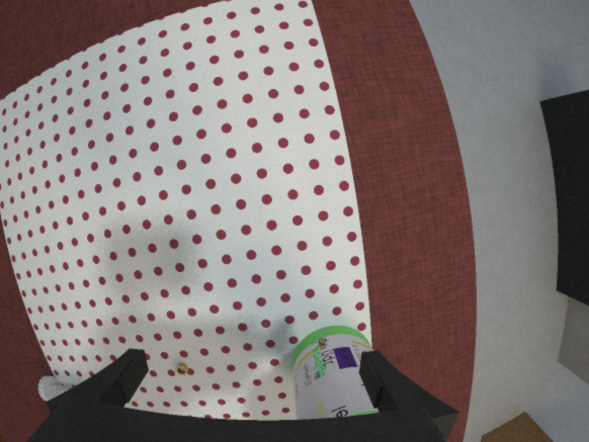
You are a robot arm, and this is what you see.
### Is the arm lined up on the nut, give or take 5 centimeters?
no

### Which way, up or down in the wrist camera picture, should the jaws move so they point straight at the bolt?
down

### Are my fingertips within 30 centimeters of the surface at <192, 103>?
yes

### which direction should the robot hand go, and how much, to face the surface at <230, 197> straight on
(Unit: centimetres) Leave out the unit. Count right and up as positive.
-2.1, +6.4

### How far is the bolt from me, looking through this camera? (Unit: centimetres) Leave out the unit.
22.5

